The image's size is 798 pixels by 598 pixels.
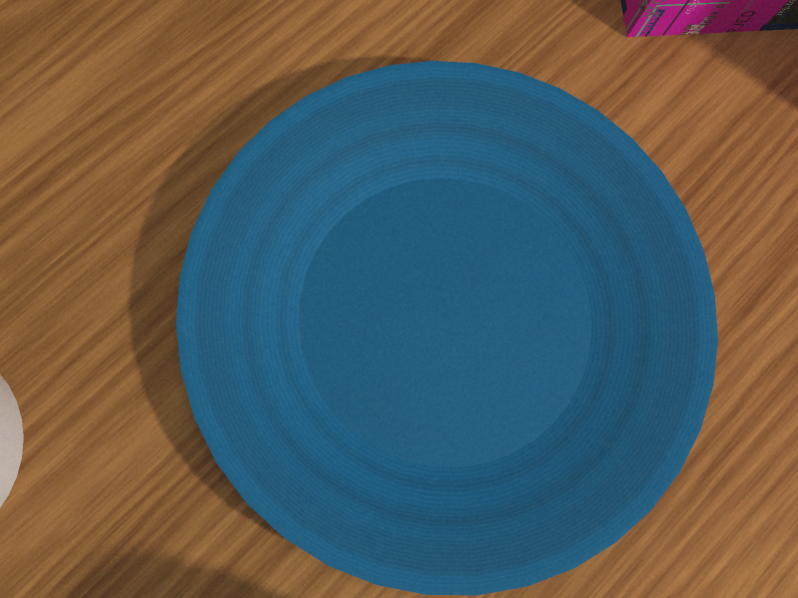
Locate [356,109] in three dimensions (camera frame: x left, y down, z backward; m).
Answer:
(0.018, -0.082, -0.335)

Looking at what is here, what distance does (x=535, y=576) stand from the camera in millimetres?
294

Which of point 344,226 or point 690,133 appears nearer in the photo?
point 344,226

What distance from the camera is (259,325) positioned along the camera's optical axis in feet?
1.049

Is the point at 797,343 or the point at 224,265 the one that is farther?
the point at 797,343

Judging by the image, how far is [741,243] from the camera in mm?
353

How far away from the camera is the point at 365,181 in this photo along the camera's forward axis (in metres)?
0.340

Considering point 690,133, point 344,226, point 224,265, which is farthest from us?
point 690,133

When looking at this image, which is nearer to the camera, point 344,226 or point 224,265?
point 224,265

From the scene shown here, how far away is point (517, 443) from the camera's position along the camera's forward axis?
32.3 centimetres

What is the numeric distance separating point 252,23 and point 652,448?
257 millimetres

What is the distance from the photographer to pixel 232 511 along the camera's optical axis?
0.312m

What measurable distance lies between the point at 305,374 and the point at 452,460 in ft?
0.230

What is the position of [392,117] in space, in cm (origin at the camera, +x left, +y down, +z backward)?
(0.3, -7.9, -33.8)

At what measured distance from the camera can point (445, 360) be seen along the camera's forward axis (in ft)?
1.076

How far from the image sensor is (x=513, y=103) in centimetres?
34.0

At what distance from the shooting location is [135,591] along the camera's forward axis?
0.996ft

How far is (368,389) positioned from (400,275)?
51 mm

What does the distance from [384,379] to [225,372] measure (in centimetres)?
6.5

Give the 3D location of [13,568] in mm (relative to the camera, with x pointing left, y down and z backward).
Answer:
(150, 105, -302)

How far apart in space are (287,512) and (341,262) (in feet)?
0.347

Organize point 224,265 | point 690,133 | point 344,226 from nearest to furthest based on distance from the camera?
point 224,265, point 344,226, point 690,133

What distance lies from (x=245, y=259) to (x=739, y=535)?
236mm
